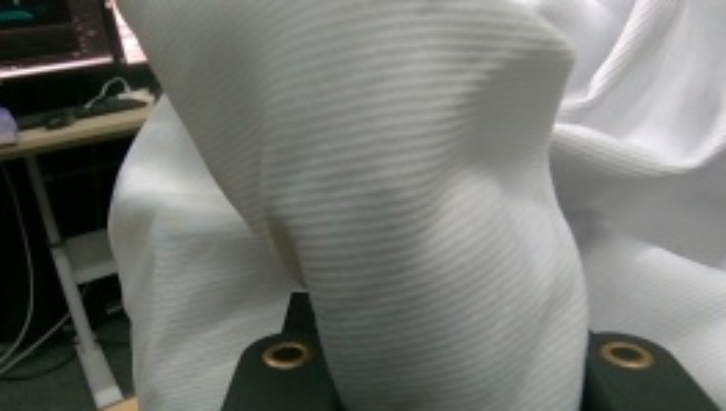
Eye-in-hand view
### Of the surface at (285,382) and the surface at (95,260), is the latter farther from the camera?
yes

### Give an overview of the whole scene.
Folds of white, finely ribbed fabric fill most of the view, with part of it between the dark jaws of a gripper at the bottom. Behind it on the left, a desk with a light top and pale metal legs holds a screen and some cables. The floor beneath the desk is dark, and more cables hang down there.

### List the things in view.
White fabric, gripper fingers, desk, screen, cables

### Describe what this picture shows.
A ribbed white cloth is bunched up close to the camera between two dark gripper fingers, with a desk and a screen in the background.

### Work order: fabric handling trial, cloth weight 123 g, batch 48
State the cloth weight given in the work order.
The cloth weight is 123 g.

